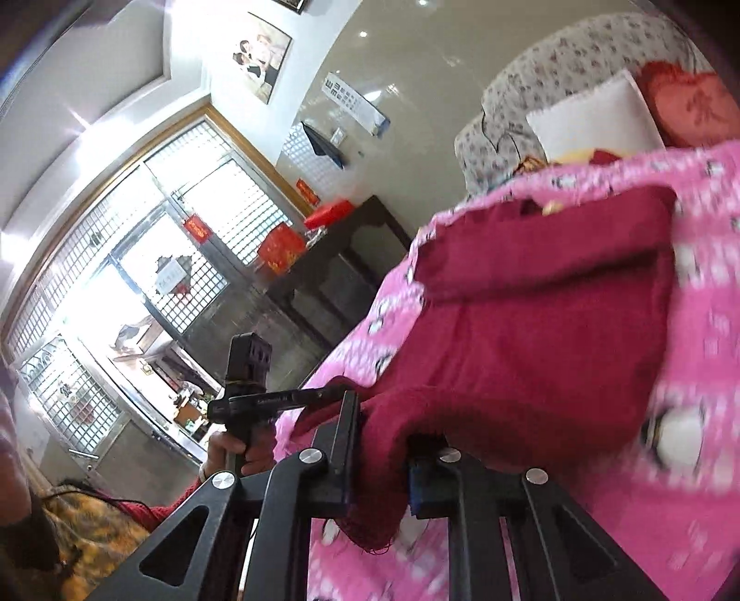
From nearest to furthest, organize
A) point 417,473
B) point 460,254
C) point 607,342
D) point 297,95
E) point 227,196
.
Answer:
1. point 417,473
2. point 607,342
3. point 460,254
4. point 297,95
5. point 227,196

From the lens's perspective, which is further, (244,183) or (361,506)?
(244,183)

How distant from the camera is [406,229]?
1.93m

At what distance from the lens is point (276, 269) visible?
7.091 feet

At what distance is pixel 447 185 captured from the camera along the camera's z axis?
1.39 m

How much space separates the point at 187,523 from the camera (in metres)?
0.05

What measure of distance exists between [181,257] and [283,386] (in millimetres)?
1487

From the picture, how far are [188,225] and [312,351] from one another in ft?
5.32

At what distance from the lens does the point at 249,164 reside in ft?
7.44

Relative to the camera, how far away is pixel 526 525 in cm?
5.2

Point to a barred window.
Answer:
[138,258]

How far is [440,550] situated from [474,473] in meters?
0.15

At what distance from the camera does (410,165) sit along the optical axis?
4.772 feet

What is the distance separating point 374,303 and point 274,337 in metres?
1.96

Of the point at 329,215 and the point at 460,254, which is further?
the point at 329,215

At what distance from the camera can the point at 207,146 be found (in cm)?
207.3

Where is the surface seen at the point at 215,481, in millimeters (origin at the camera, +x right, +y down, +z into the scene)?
(-44, 43, 63)

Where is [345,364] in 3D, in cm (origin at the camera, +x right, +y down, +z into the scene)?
(-4.6, 6.2, 49.1)
